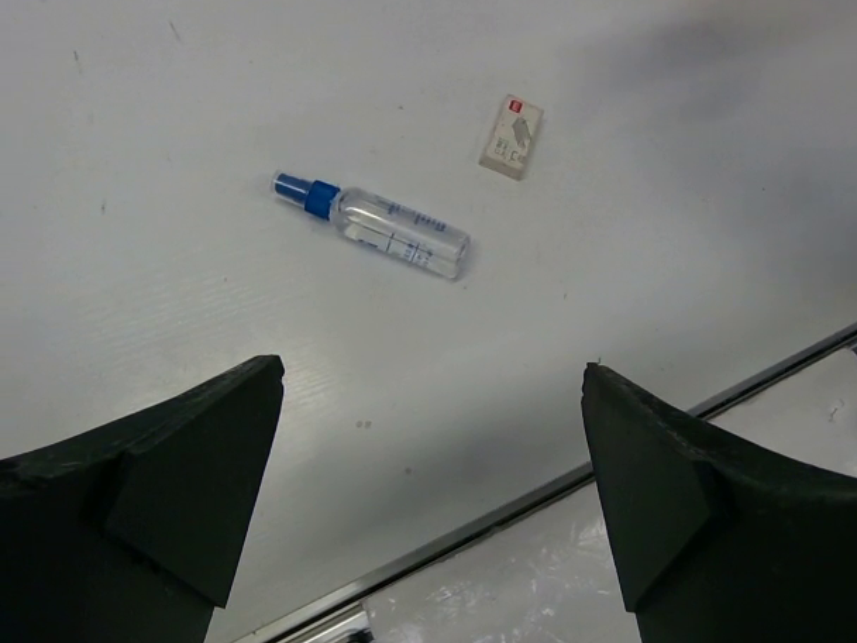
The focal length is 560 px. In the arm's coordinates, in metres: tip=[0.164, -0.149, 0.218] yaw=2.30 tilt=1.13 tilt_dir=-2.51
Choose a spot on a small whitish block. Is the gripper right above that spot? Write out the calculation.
Small whitish block: pixel (509, 150)
Going straight down, the gripper lands at: (370, 412)
Offset right in the picture ~ 0.087 m
Offset up in the picture ~ 0.181 m
Picture right, in the arm's axes = (cos(yaw), sin(yaw)) = (cos(2.30), sin(2.30)) = (-0.666, 0.746)
Picture up, in the arm's axes = (-sin(yaw), cos(yaw)) = (-0.746, -0.666)
Move = offset right * picture right + offset up * picture up = 0.087 * (-0.666, 0.746) + 0.181 * (-0.746, -0.666) = (-0.193, -0.056) m
Goal = tip + move = (0.164, -0.149) + (-0.193, -0.056) = (-0.029, -0.205) m
Distance to move = sqrt((-0.193)**2 + (-0.056)**2) = 0.201 m
Lined up (within 0.02 m)? 0.201 >= 0.02, so no
